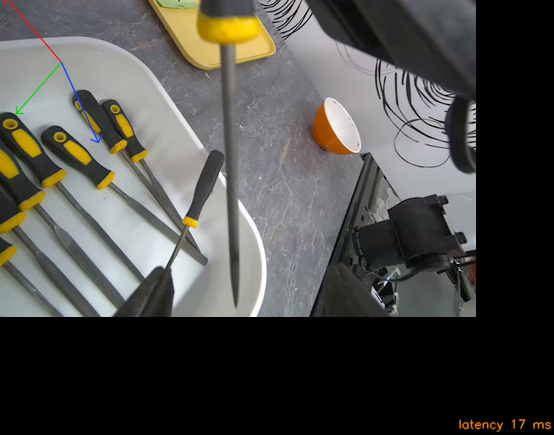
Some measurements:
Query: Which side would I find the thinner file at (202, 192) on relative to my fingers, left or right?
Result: The answer is left.
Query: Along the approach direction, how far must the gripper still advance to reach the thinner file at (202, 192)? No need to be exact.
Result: Roughly 0.10 m.
